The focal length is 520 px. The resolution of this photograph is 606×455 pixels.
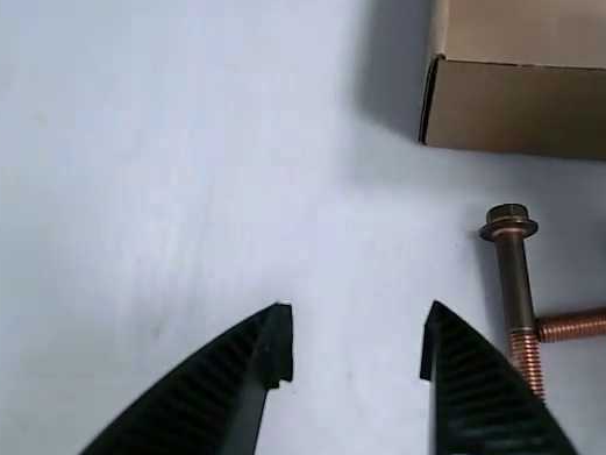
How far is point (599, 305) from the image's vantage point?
0.19 metres

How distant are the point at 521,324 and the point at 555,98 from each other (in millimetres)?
84

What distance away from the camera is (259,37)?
28.1cm

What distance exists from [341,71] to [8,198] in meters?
0.17

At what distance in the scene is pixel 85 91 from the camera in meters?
0.28

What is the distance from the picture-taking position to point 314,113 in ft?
0.83

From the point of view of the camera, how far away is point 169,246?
226 mm

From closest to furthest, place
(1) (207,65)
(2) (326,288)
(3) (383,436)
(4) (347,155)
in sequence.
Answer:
(3) (383,436)
(2) (326,288)
(4) (347,155)
(1) (207,65)

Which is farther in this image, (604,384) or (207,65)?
(207,65)

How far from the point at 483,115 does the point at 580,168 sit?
0.05 m

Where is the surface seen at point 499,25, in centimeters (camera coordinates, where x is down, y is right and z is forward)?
(-10.2, 9.9, 26.6)

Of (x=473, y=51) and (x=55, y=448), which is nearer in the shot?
(x=55, y=448)

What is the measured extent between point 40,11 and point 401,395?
0.947 feet

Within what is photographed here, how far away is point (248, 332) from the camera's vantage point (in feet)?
0.40

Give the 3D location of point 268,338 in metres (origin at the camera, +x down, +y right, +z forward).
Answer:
(0.025, -0.008, 0.120)

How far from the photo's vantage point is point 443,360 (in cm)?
10.7

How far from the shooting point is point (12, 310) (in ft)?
0.72
